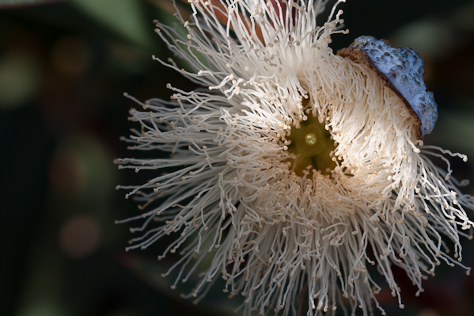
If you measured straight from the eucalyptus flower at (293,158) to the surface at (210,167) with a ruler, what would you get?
In the real scene, the eucalyptus flower at (293,158) and the surface at (210,167) are separated by 1.1 centimetres, point to point.
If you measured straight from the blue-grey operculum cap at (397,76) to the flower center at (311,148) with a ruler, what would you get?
In the real scene, the blue-grey operculum cap at (397,76) and the flower center at (311,148) are separated by 1.9 centimetres, point to point.
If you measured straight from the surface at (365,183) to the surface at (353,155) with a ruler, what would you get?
In the real scene, the surface at (365,183) and the surface at (353,155) are separated by 0.4 centimetres, point to point.
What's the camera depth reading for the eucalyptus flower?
By my estimate, the eucalyptus flower is 10.3 centimetres from the camera.
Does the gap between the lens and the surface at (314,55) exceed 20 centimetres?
Nope
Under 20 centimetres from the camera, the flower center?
Yep
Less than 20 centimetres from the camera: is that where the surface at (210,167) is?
Yep
